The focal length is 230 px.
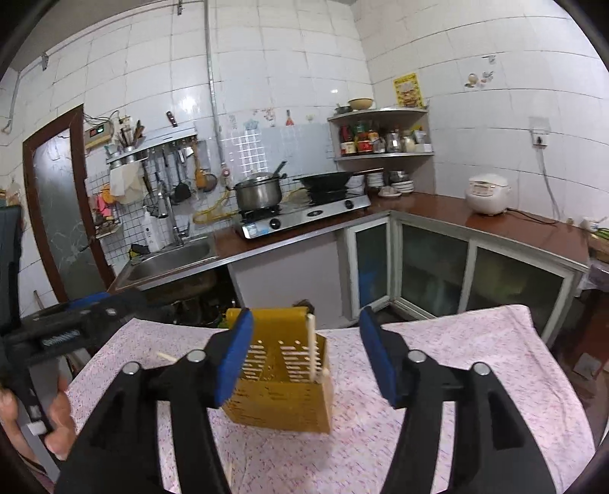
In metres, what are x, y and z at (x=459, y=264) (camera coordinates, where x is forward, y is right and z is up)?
(0.938, 0.731, -0.072)

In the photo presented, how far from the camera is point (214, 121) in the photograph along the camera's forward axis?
47.84 inches

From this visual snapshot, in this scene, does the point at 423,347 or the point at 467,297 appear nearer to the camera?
the point at 423,347

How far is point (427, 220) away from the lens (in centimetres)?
103.6

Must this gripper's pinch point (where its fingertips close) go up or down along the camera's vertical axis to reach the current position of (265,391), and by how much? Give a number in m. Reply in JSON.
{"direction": "down", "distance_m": 0.118}

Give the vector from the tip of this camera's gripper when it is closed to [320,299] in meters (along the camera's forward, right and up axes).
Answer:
(1.158, 0.083, -0.241)

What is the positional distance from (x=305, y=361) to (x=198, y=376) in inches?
9.92

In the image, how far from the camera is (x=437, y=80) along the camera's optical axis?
108.7cm

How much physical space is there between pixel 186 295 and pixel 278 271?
1.485ft

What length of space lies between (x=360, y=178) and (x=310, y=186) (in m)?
0.529

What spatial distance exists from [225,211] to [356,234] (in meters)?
0.806

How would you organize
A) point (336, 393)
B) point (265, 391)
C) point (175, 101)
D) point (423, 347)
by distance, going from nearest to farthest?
point (265, 391), point (336, 393), point (423, 347), point (175, 101)

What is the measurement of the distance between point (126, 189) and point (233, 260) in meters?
0.772

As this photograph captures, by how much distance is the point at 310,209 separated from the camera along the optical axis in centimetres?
112.3

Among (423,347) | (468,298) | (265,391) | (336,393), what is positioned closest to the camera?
(265,391)

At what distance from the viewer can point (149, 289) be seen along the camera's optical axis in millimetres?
846

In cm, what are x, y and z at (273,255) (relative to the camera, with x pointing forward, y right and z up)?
(108.1, -14.7, -3.0)

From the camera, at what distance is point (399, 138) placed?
1.392m

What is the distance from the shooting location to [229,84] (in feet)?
3.855

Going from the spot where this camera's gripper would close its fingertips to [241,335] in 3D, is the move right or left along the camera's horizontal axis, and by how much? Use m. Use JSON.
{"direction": "left", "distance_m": 0.030}

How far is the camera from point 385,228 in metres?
1.279

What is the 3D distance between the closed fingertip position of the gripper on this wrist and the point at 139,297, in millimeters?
164

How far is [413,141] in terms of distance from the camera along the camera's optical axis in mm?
1383

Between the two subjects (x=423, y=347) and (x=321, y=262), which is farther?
(x=321, y=262)

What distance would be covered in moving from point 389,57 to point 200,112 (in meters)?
1.509

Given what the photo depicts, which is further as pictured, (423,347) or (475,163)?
(475,163)

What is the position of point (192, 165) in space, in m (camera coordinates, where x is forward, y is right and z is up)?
(1.208, -0.668, 0.495)
